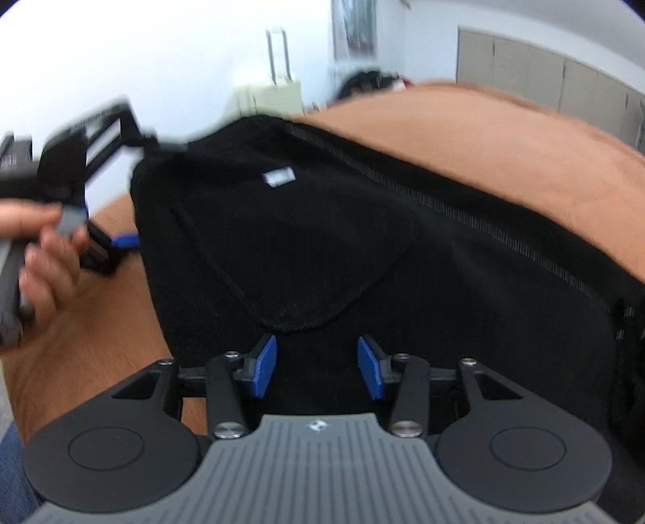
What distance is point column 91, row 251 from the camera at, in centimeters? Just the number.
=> 20.7
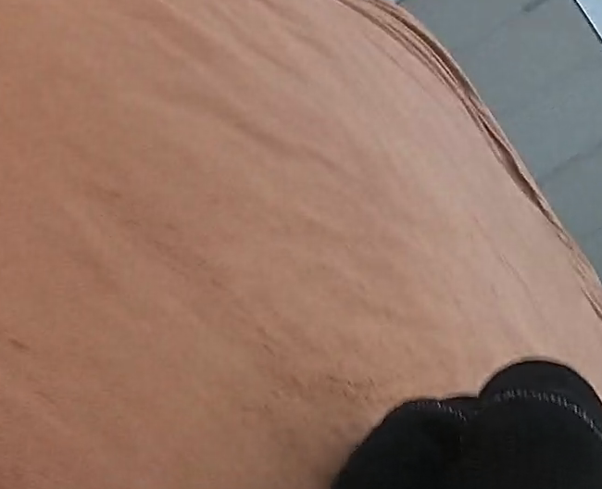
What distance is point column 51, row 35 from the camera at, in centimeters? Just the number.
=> 33.1
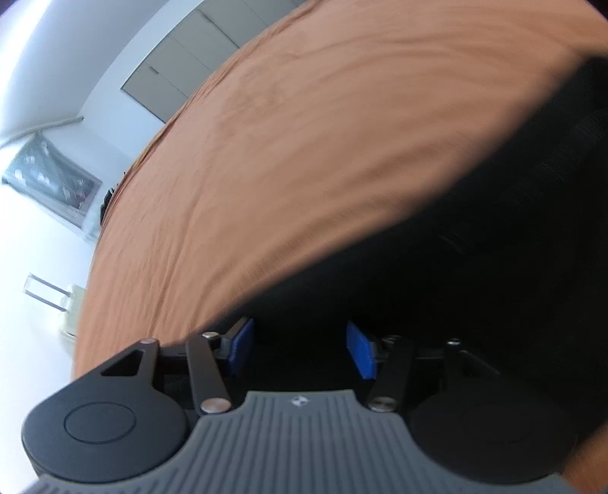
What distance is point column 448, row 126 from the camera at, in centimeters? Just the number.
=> 18.3
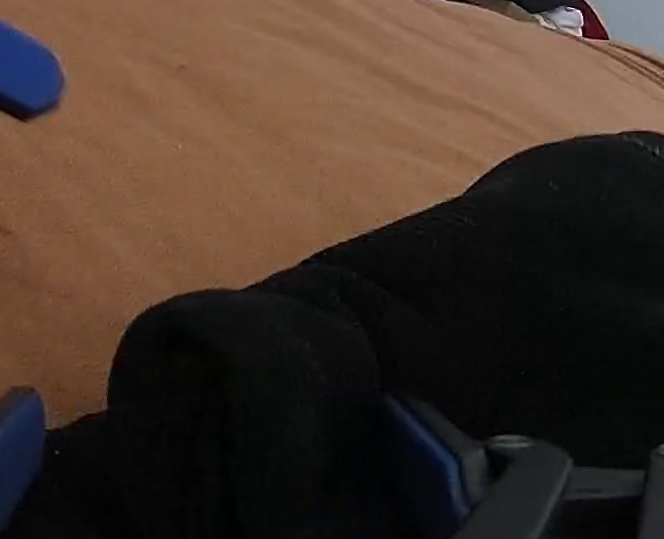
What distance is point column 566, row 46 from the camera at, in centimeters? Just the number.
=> 89.6
